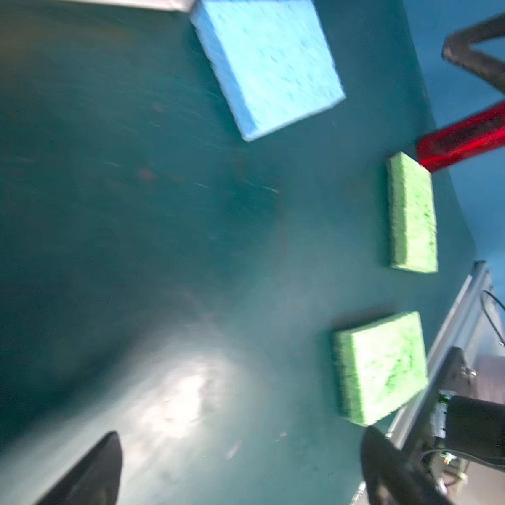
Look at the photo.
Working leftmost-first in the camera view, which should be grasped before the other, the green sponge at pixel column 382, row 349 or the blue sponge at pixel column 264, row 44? the blue sponge
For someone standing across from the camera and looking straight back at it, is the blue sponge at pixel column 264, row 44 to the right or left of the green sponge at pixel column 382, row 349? right
